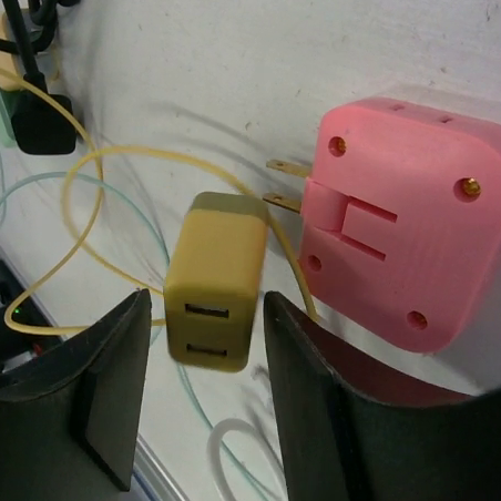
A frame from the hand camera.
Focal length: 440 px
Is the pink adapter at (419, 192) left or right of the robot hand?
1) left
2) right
2)
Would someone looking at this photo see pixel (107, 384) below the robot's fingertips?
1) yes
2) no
1)
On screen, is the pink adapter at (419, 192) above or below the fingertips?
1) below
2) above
2)
